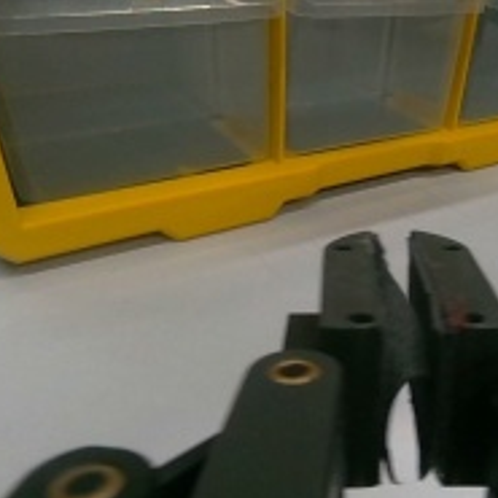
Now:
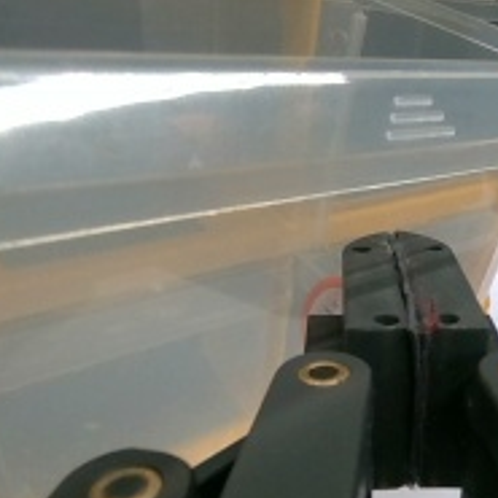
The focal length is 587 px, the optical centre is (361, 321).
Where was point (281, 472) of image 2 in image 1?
on the gripper
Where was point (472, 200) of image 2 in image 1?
out of view
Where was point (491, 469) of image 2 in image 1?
on the gripper
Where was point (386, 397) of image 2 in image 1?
on the gripper
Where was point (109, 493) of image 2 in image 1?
on the gripper
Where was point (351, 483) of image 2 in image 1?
on the gripper
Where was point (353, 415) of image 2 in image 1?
on the gripper
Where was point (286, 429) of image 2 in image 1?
on the gripper
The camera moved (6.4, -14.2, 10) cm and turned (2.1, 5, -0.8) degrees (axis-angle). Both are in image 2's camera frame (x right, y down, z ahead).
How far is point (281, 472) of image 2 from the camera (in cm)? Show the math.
In image 1: it moves with the camera, so can't triangulate
Depth by eye ≈ 6.2 cm
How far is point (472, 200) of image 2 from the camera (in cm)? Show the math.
In image 1: out of view, so can't triangulate
Depth by eye ≈ 27.3 cm
